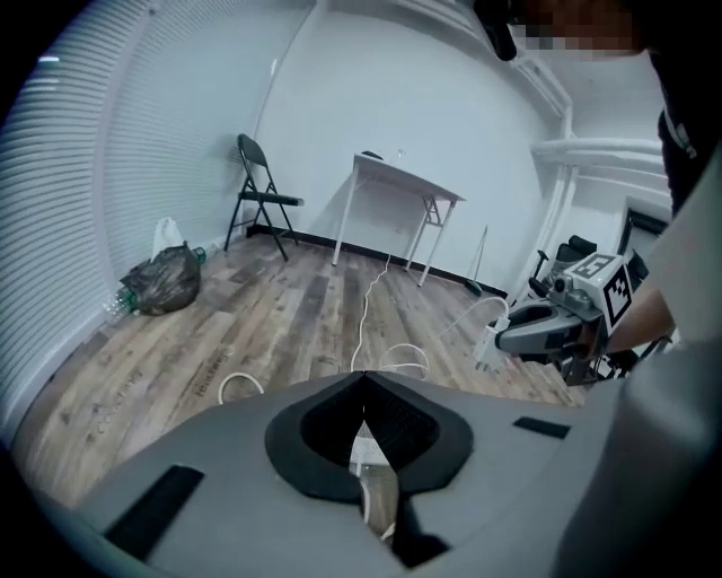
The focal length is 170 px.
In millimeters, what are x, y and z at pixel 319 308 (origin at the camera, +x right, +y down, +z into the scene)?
(-201, 93, 766)

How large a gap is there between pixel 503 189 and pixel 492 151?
46.3cm

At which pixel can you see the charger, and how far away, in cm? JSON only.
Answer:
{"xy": [489, 347], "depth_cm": 17.0}

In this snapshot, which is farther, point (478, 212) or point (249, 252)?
point (478, 212)

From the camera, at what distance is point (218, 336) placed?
0.45 meters

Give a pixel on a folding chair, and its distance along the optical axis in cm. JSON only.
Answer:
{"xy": [263, 198], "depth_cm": 93.1}

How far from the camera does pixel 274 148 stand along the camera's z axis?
118.4 cm

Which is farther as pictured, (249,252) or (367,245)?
(367,245)

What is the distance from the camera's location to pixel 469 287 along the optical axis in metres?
1.91

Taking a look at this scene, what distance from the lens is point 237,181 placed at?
3.293ft

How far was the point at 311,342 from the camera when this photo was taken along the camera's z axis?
1.889ft

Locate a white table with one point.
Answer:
(401, 187)

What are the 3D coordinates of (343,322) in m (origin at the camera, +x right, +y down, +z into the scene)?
(-0.087, 0.147, 0.729)

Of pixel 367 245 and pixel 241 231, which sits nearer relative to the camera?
pixel 241 231

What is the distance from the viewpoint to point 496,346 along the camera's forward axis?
16.4 centimetres

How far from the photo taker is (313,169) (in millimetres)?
1345

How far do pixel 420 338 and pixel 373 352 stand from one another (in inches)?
11.39

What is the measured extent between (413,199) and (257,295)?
161.3cm

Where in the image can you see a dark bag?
[164,279]

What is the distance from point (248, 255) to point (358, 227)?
1.04 m

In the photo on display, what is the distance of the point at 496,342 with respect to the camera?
16.3 centimetres
